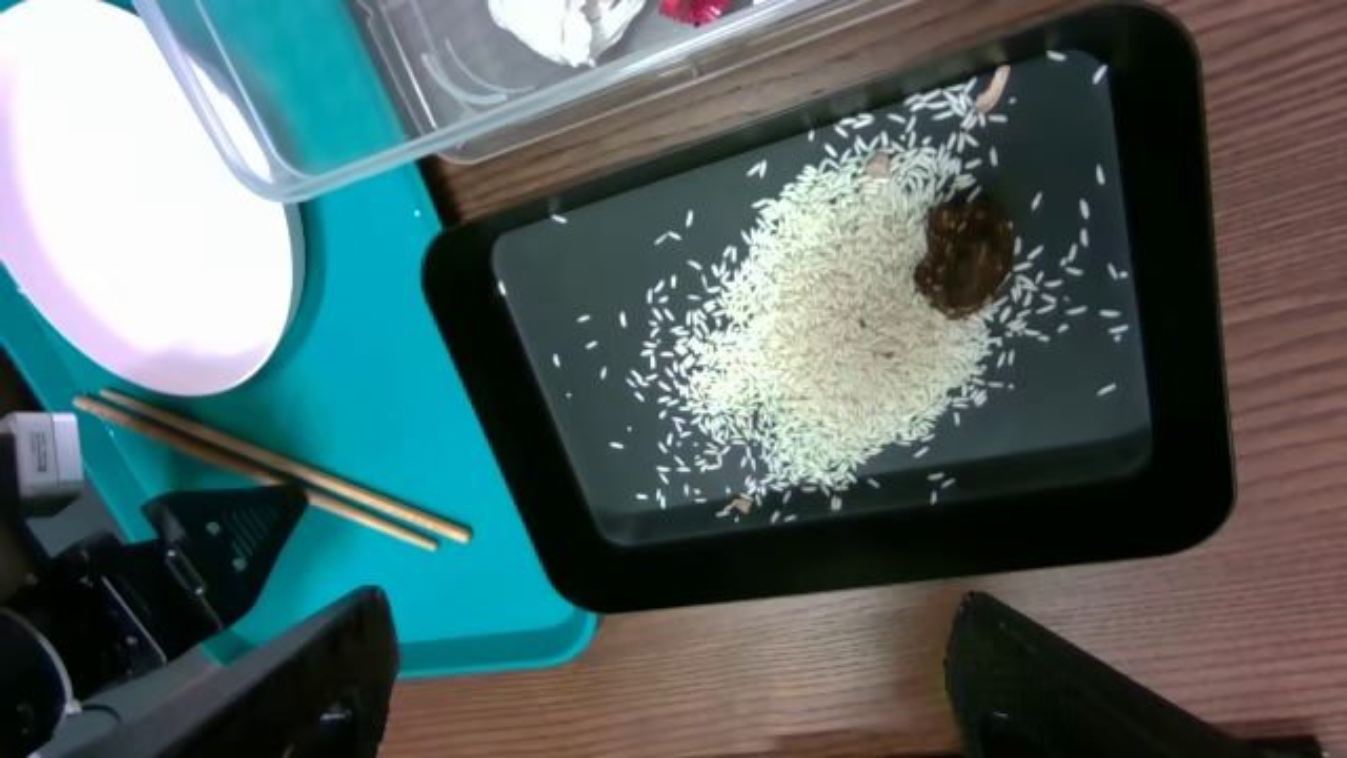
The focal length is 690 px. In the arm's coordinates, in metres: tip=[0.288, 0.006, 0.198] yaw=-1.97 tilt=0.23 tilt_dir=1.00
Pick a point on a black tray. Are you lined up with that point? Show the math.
Black tray: at (1068, 495)
Going straight down, the gripper lands at: (784, 276)
Error right in the picture: about 0.123 m
Error up in the picture: about -0.084 m
Picture right, in the arm's axes = (cos(yaw), sin(yaw)) = (cos(-1.97), sin(-1.97)) = (-0.389, -0.921)
Picture up, in the arm's axes = (-sin(yaw), cos(yaw)) = (0.921, -0.389)
Move = error right * picture right + error up * picture up = 0.123 * (-0.389, -0.921) + (-0.084) * (0.921, -0.389) = (-0.125, -0.081) m
Goal = tip + move = (0.288, 0.006) + (-0.125, -0.081) = (0.163, -0.075) m
Distance to move = sqrt((-0.125)^2 + (-0.081)^2) = 0.149 m
Lined up (within 0.02 m)? 0.149 >= 0.02, so no
